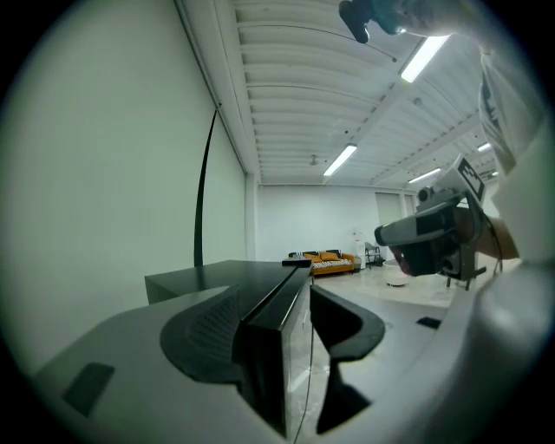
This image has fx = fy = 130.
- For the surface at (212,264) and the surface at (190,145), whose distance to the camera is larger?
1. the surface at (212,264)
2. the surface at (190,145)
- 2
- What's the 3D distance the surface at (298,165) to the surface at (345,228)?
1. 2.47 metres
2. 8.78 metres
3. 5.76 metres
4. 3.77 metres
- 1
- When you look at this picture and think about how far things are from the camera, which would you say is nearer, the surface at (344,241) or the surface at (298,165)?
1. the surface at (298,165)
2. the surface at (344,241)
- 1
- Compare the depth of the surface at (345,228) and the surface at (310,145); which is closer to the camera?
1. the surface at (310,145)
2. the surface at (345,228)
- 1
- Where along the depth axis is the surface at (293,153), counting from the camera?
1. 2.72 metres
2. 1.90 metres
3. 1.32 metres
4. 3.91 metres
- 1
